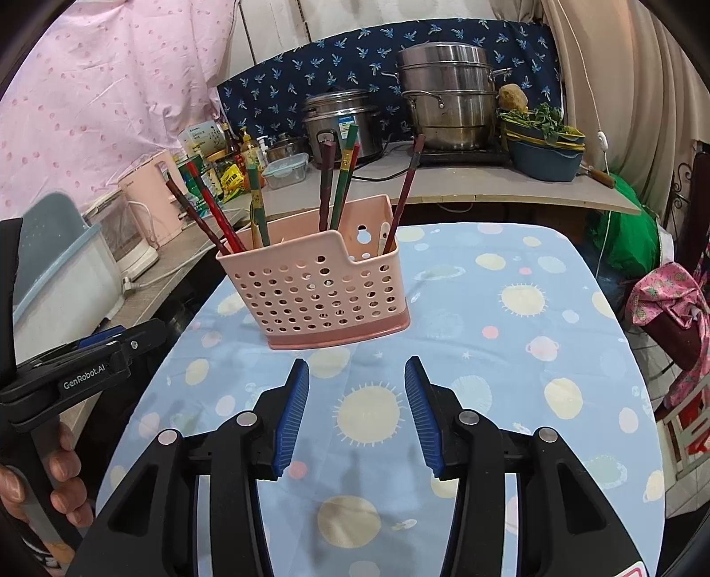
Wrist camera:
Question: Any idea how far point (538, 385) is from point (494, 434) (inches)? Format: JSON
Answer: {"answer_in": 8.5}

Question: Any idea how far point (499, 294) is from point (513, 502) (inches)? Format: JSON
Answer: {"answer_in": 10.0}

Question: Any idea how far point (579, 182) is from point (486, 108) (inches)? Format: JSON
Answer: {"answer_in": 12.9}

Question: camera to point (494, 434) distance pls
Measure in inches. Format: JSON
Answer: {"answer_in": 2.6}

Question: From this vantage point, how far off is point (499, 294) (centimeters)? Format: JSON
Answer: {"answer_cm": 32.8}

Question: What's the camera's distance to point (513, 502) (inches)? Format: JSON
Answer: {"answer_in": 5.9}

